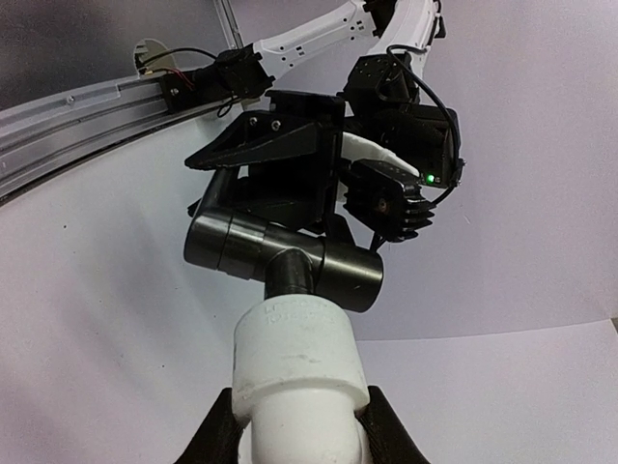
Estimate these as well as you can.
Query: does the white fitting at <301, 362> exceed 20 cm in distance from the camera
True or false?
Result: False
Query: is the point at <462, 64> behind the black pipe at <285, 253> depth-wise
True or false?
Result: True
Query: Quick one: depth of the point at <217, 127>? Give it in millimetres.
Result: Around 642 mm
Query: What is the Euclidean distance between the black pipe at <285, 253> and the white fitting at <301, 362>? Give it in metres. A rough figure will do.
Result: Around 0.06 m
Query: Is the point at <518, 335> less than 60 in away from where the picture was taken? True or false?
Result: True
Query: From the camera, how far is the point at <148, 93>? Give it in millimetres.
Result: Around 459 mm
